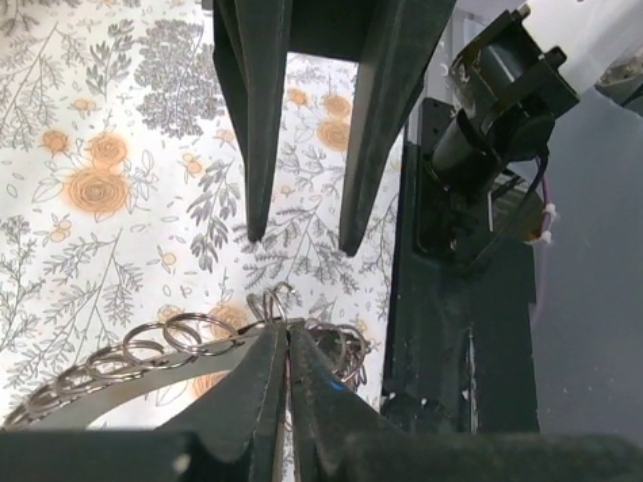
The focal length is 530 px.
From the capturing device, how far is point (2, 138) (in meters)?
0.386

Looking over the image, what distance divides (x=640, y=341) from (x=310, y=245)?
0.307m

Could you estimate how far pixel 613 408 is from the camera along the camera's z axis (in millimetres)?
424

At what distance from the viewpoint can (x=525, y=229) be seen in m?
0.505

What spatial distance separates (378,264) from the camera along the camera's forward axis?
1.406 ft

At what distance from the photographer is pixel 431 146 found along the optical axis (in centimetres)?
51.8

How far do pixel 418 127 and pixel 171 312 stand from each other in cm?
31.4

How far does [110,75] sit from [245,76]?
0.356m

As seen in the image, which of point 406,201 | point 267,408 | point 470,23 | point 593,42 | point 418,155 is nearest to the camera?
point 267,408

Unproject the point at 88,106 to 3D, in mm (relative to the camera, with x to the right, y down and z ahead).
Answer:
(-190, -110, 428)

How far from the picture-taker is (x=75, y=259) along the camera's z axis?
351mm

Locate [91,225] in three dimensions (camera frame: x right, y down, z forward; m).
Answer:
(-0.163, -0.011, 0.369)

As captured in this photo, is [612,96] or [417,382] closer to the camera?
[417,382]

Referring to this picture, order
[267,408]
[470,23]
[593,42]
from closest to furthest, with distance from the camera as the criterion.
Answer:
[267,408]
[593,42]
[470,23]

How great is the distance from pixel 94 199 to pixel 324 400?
0.340 metres

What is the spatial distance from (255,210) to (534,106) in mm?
311

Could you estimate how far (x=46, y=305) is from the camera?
32.7 centimetres

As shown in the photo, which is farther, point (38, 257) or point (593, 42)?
point (593, 42)

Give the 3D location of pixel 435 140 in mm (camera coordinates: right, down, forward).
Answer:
(109, -97, 527)

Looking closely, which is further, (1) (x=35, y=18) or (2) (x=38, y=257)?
(1) (x=35, y=18)

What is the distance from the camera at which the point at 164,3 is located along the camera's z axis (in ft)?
1.739

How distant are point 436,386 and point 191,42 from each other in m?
0.381

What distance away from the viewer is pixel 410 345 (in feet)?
1.302
